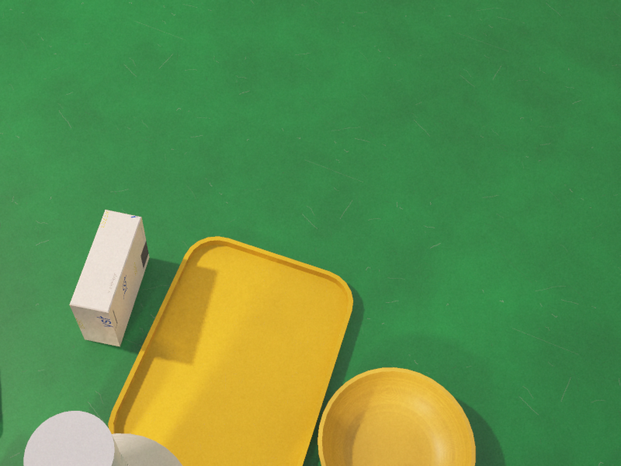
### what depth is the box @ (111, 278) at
Estimated at 21.5 inches.

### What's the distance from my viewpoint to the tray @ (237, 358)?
23.3 inches, roughly.

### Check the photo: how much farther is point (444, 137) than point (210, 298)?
My estimate is 4.3 inches.

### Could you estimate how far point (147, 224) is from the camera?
25.5 inches.

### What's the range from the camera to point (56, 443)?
10.2 inches.

